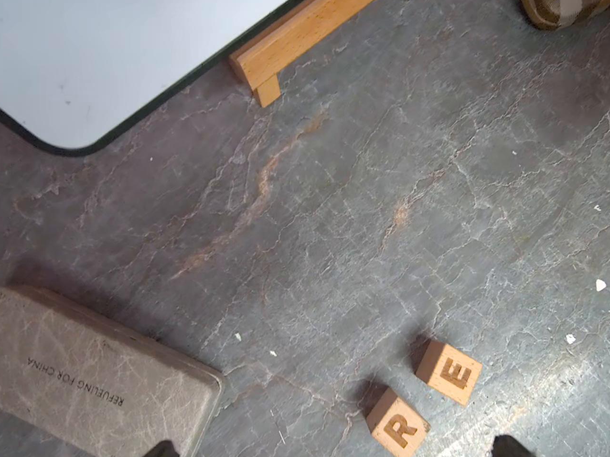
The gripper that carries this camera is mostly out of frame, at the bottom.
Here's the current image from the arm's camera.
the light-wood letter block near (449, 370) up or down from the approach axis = down
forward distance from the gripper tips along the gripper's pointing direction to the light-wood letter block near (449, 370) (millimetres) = 107
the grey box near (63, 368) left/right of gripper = left
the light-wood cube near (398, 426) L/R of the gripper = right
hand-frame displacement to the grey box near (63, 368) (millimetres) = 177 left / 59 down / 98 forward
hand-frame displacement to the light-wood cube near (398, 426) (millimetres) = 42 right / 97 down / 88 forward
